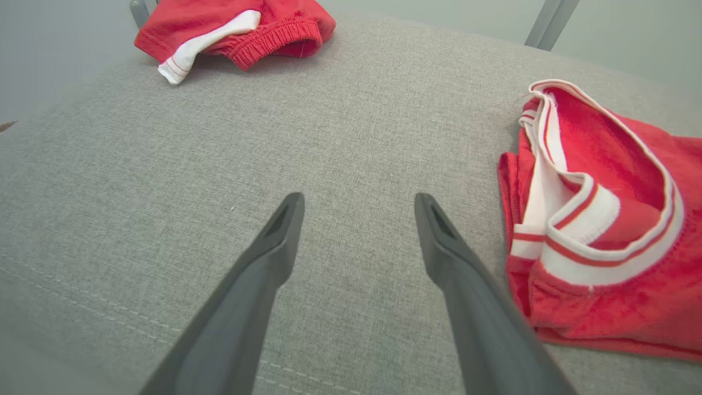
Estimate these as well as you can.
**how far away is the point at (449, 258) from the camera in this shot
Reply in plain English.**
About 7.6 centimetres.

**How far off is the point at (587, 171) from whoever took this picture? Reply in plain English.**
That's 16.6 centimetres.

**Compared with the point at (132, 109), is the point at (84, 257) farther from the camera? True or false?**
False

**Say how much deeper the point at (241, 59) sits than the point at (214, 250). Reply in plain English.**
Around 7.3 centimetres, I think.

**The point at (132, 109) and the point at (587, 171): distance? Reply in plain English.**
They're about 32.0 centimetres apart.

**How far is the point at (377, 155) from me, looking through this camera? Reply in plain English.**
The depth is 19.1 centimetres.

